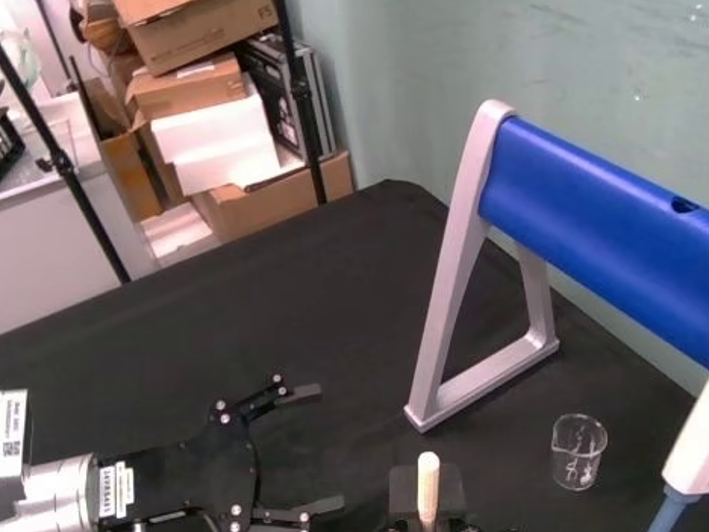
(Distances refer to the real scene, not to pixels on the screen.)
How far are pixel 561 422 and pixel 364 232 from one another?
0.370 metres

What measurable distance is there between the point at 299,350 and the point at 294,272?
12.6 cm

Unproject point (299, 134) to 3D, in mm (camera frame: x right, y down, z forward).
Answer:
(-150, -363, 1654)

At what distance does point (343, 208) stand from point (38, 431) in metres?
0.428

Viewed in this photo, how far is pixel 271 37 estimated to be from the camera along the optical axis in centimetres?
165.6

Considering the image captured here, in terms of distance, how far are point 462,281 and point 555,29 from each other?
571 mm

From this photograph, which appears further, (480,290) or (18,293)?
(18,293)

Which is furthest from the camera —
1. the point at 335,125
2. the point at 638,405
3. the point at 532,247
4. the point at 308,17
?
the point at 335,125

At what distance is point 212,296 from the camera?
693 millimetres

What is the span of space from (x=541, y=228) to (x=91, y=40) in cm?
191.3

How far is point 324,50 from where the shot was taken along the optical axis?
1596 mm

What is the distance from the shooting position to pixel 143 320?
2.222 ft

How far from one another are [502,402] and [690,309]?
0.264m

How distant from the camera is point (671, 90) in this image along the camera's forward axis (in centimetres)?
70.5

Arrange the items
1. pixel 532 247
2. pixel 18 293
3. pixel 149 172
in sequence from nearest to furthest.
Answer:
pixel 532 247, pixel 18 293, pixel 149 172

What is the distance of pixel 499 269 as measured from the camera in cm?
66.8

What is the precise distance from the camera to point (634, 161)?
2.638ft

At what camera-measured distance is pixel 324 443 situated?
52.2cm

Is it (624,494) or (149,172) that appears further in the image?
(149,172)

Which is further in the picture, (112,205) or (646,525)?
(112,205)

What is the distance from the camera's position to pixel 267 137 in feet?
5.511

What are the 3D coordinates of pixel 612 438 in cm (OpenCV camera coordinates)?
(21.6, 14.5, 48.5)

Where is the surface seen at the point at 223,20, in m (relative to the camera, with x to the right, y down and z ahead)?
(-0.352, -0.664, 1.629)
